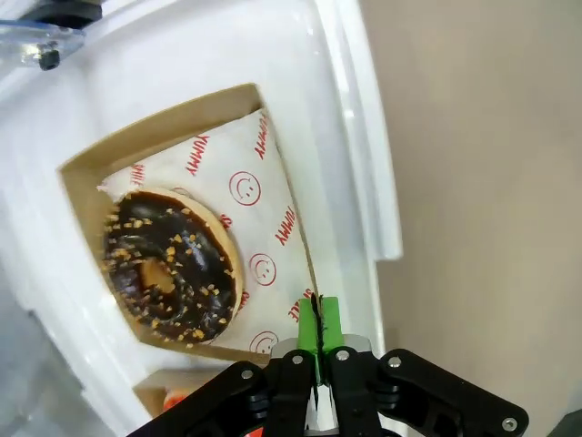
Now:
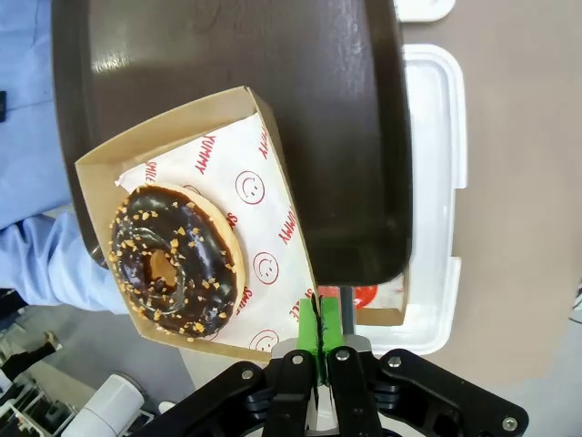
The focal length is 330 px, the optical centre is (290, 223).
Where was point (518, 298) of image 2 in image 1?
[517, 382]
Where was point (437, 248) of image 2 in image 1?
hidden
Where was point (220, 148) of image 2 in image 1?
moved
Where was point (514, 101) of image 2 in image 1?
[479, 41]
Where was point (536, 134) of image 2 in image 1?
[532, 104]
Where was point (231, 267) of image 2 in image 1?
moved
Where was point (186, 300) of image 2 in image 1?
moved
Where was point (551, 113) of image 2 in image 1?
[552, 58]
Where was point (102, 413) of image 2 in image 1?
out of view
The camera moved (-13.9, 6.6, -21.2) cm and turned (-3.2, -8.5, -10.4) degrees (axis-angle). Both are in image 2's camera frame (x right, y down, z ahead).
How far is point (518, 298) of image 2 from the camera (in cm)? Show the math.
Match in image 1: (517, 382)
Lens distortion: too large to triangulate
Depth by eye ≈ 43.2 cm
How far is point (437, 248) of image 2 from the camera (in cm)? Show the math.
Match in image 1: hidden, so can't triangulate
Depth by eye ≈ 43.5 cm
